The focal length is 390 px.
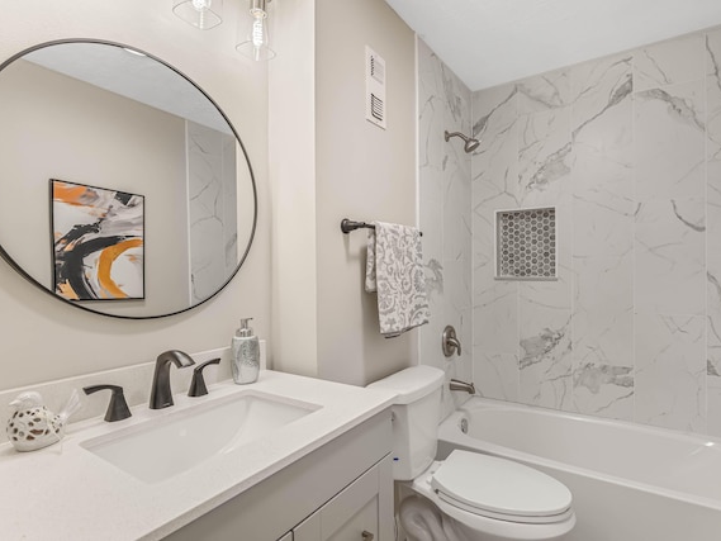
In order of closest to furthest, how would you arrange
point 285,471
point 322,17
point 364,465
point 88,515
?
point 88,515 → point 285,471 → point 364,465 → point 322,17

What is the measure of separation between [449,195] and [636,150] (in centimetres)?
103

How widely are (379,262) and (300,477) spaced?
2.85ft

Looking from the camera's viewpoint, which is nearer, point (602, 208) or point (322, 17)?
point (322, 17)

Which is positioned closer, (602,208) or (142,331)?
(142,331)

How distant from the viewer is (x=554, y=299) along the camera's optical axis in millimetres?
2335

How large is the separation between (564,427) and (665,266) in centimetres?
105

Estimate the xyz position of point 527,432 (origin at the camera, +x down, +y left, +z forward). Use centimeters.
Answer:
(98, -101, 233)

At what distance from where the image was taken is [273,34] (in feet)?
4.92

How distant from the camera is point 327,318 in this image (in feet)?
4.72

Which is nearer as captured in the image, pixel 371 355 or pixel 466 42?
pixel 371 355

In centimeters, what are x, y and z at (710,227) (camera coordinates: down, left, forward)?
(-22, -177, 192)

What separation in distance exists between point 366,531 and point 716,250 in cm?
212

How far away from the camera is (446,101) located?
2292 mm

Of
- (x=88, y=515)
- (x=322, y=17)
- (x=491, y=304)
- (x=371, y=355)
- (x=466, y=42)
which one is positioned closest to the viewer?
(x=88, y=515)

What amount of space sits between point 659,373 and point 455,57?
2.06 metres

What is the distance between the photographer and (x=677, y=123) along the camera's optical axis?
1996mm

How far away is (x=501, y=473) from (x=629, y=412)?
43.8 inches

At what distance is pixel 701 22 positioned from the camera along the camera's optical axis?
1.87m

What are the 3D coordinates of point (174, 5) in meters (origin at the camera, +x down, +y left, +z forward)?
(-0.77, 0.54, 1.16)

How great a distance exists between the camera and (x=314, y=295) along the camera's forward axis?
1.39 metres

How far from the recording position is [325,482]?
0.92 m

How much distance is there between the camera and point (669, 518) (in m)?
1.44
